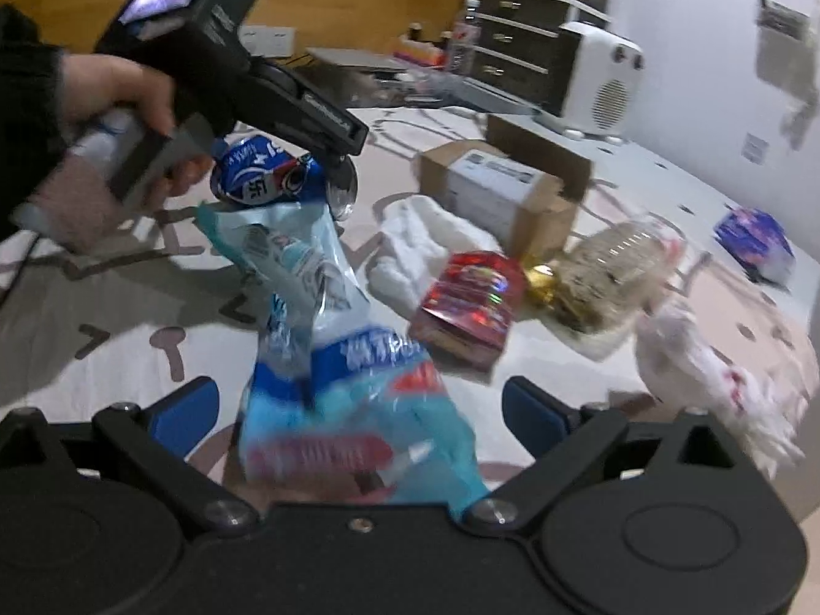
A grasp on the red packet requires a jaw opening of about 2 inches.
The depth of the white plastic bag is 8 inches.
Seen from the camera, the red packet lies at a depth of 10 inches.
